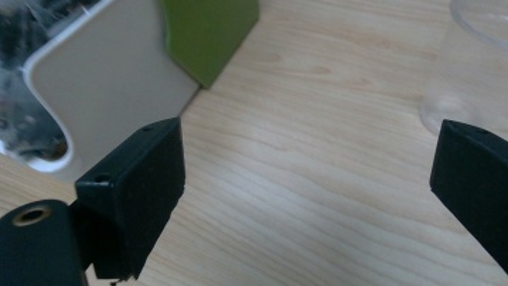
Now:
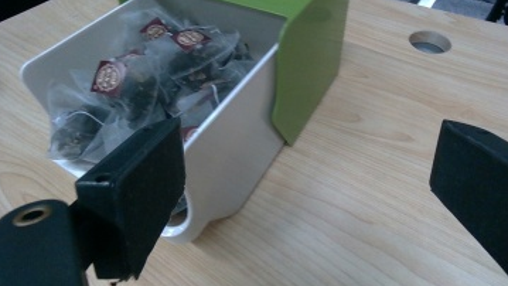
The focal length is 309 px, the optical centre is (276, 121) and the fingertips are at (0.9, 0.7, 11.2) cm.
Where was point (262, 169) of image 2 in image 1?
[173, 110]
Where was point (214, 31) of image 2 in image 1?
out of view
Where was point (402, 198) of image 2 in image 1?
[317, 125]
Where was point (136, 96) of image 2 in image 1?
[4, 31]
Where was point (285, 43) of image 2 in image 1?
out of view
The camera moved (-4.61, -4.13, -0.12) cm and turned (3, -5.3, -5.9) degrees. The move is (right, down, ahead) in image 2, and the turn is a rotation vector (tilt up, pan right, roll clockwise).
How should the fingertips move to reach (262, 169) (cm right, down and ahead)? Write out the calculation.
Match in image 1: (173, 110)
Lens distortion: small
With the camera's turn undone = (173, 110) rotated by (-3, 5.3, 5.9) degrees = (205, 117)
Disparity in x = 205 - 262 = -57 px
Pixels from centre = 205 - 276 = -71 px
Depth = (focal length * move right - pixels from centre * move ahead) / disparity = (309 * (-4.61) - (-71) * (-0.12)) / (-57) = (-1424.49 - 8.52) / (-57) = -1433.01 / (-57) = 25.1 cm
Right of the camera = (x - centre x) * depth / focal length = (262 - 276) * 25.1 / 309 = -1.1 cm
Down from the camera = (y - centre y) * depth / focal length = (169 - 121) * 25.1 / 309 = 3.9 cm
Offset = (right, down, depth) - fingertips = (-1.1, 3.9, 25.1) - (0.9, 0.7, 11.2) = (-2.0, 3.2, 13.9) cm
Between the fingers? no
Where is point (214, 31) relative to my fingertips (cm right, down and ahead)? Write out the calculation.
Match in image 1: out of view, so can't triangulate
Depth ~ 20.5 cm
Right of the camera = (x - centre x) * depth / focal length = (214 - 276) * 20.5 / 309 = -4.1 cm
Down from the camera = (y - centre y) * depth / focal length = (31 - 121) * 20.5 / 309 = -6.0 cm
Offset = (right, down, depth) - fingertips = (-4.1, -6.0, 20.5) - (0.9, 0.7, 11.2) = (-5.0, -6.7, 9.3) cm
Between the fingers? no
